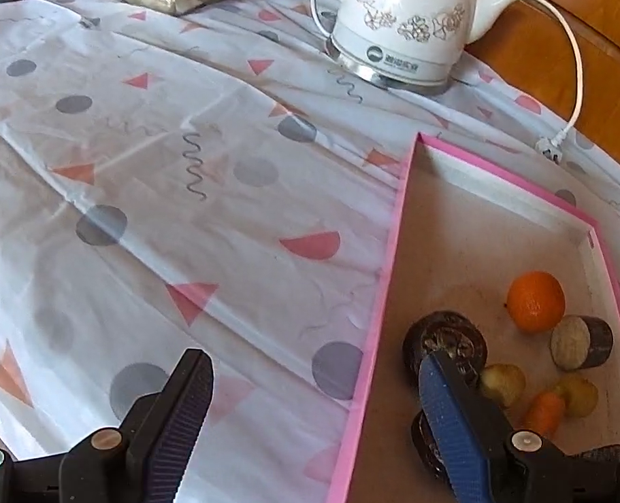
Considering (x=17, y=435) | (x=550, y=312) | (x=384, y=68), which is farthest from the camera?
(x=384, y=68)

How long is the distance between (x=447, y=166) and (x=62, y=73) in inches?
13.64

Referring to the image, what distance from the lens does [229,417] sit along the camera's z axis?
168 millimetres

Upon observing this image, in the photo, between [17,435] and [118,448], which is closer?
[118,448]

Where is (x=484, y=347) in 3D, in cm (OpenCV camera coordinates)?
(8.8, 4.9, 19.6)

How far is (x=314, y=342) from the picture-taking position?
0.20 meters

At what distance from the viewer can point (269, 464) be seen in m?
0.16

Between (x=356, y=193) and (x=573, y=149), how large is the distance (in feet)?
1.19

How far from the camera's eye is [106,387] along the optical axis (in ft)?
0.53

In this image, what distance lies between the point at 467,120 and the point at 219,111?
24.0 cm

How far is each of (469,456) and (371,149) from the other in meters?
0.28

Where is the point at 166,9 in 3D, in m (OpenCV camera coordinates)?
(-0.175, -0.293, 0.424)

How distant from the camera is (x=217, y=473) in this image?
0.15m

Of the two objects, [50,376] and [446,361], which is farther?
[50,376]

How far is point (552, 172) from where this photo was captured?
13.82 inches

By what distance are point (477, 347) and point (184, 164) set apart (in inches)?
8.24

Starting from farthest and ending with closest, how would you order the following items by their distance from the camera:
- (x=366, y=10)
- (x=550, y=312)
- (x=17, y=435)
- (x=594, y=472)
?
1. (x=366, y=10)
2. (x=550, y=312)
3. (x=17, y=435)
4. (x=594, y=472)

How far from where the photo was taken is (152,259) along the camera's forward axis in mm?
209

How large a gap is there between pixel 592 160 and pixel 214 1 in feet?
1.76

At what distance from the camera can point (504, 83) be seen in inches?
18.54

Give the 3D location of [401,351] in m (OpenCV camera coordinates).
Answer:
(0.047, 0.052, 0.209)

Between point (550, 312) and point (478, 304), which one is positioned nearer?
point (550, 312)

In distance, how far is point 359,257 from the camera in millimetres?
250
